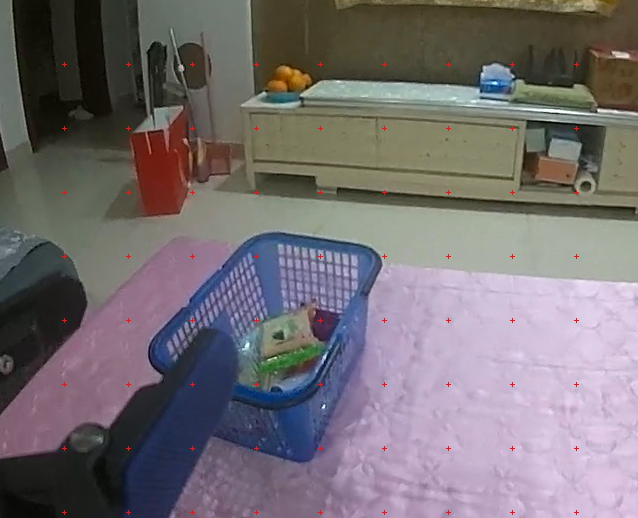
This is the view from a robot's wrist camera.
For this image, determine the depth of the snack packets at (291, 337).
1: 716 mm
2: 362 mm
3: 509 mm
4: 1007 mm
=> 3: 509 mm
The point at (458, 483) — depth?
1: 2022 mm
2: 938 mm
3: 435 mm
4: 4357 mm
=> 3: 435 mm
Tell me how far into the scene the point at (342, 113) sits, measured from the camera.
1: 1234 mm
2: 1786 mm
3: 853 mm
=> 2: 1786 mm
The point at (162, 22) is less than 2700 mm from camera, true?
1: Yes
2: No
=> 1: Yes
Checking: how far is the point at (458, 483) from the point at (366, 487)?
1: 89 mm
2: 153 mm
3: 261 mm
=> 1: 89 mm
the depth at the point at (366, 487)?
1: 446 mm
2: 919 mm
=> 1: 446 mm
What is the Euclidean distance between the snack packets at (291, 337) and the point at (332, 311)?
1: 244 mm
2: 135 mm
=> 2: 135 mm
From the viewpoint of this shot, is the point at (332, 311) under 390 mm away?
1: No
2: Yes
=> 1: No
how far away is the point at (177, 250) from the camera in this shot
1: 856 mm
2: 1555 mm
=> 1: 856 mm
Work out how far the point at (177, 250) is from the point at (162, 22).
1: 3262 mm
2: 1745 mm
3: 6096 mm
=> 2: 1745 mm
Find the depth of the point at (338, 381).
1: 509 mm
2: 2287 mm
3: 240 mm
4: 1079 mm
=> 1: 509 mm
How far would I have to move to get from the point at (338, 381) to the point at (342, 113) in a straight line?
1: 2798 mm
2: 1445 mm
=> 2: 1445 mm
